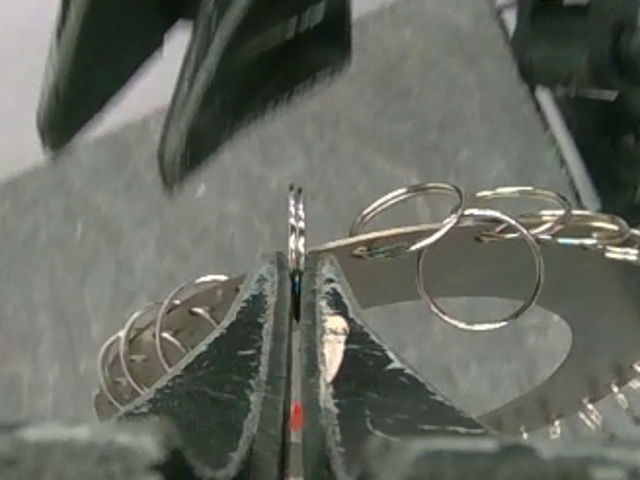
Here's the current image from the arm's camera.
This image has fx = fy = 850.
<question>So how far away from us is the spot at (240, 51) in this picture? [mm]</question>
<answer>234mm</answer>
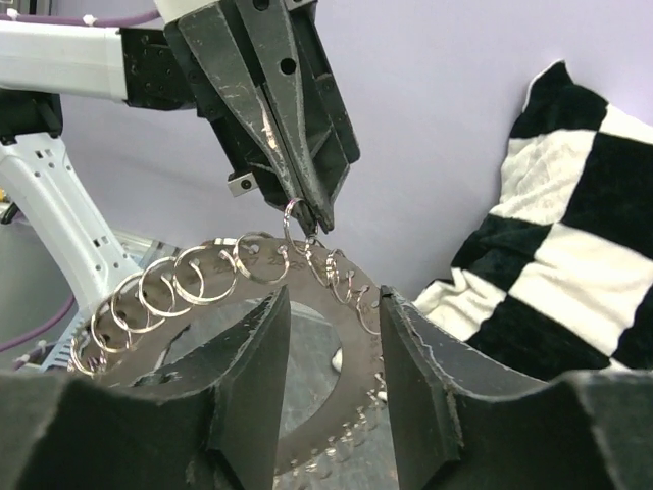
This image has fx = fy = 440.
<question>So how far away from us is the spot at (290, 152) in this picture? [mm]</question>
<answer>193mm</answer>
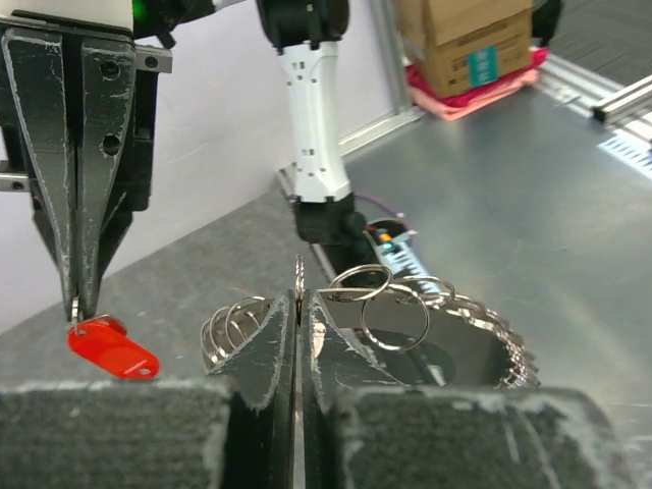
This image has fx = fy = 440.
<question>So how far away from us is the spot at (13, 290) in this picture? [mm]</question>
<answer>864mm</answer>
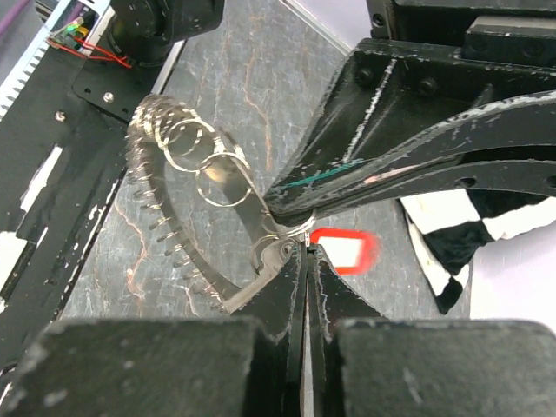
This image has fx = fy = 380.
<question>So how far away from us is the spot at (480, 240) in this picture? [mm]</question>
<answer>626mm</answer>
